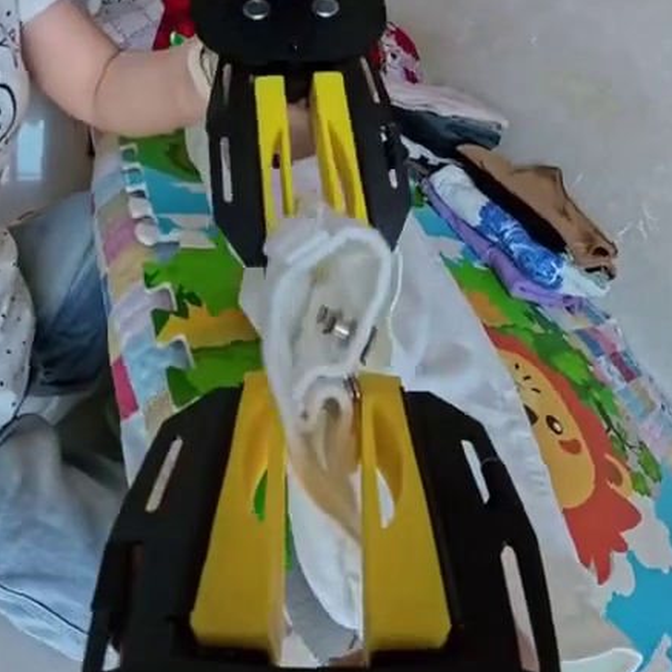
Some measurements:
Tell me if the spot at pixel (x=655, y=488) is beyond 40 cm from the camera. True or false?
True

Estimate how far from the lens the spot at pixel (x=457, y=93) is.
133.6 cm

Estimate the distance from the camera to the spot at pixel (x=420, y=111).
112.1 cm

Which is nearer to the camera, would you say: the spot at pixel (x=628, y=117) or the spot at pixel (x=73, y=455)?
The spot at pixel (x=73, y=455)

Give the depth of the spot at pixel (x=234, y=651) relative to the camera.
5.4 cm

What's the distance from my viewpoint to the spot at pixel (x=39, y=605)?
37.8 cm

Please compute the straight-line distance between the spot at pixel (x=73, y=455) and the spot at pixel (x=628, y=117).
160.3 cm

